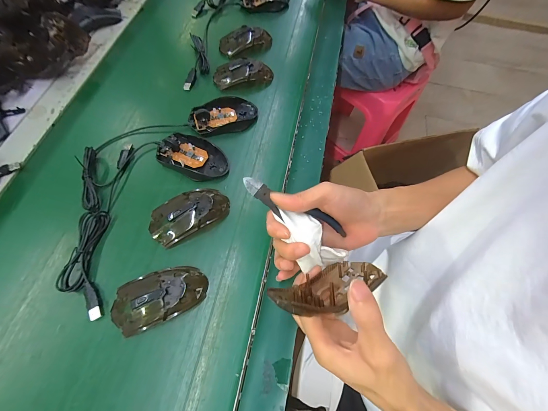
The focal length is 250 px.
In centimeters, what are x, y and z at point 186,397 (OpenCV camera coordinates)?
(-9.5, 21.0, 27.4)

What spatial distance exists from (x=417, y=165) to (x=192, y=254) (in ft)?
3.501

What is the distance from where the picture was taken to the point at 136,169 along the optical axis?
393 millimetres

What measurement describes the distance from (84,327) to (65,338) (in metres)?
0.020

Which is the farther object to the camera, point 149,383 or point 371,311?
point 149,383

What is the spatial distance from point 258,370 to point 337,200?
214 mm

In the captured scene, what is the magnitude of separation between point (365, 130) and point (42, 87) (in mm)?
936

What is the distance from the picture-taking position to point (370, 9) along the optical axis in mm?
743

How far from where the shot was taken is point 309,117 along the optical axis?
17.69 inches

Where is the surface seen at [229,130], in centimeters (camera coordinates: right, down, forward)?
(-7.5, -12.5, 42.1)

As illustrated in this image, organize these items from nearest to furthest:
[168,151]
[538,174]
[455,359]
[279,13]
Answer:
[538,174], [455,359], [168,151], [279,13]

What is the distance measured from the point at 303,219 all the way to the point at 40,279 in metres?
0.339

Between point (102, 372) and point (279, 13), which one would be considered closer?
point (102, 372)

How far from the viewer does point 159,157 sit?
1.274 feet

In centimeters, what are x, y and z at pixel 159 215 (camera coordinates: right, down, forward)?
(-15.7, 1.4, 34.4)

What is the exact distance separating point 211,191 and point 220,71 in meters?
0.256

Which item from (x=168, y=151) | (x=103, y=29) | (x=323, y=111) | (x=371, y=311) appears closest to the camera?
(x=371, y=311)

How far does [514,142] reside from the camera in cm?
25.5

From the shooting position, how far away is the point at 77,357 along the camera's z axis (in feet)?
0.946

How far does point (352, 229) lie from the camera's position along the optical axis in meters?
0.284

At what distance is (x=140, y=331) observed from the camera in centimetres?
29.5

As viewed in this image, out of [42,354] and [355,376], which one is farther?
[42,354]

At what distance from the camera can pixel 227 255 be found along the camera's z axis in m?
0.342
